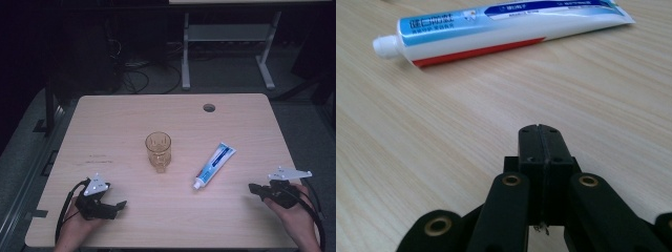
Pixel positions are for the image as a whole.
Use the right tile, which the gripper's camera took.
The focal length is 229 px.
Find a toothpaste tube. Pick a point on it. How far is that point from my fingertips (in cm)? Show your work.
Where the fingertips would meet: pixel (532, 139), depth ≈ 11.2 cm
Toothpaste tube: pixel (502, 27), depth ≈ 17.8 cm
Ahead = object depth − fingertip depth = 17.8 − 11.2 = 6.6 cm
Right of the fingertips ≈ -1.8 cm
Down from the fingertips ≈ -8.4 cm
Distance = √(ahead² + right² + down²) = √(6.6² + (-1.8)² + (-8.4)²) = 10.8 cm
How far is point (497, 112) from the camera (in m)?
0.164
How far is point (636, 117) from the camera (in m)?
0.150
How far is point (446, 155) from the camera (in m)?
0.152
